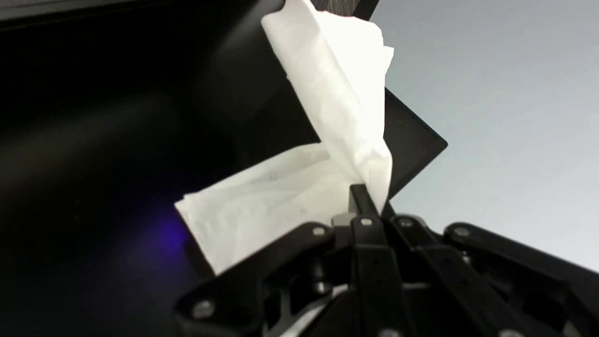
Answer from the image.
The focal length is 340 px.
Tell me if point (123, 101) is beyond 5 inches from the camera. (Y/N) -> Y
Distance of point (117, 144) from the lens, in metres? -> Roughly 0.188 metres from the viewpoint.
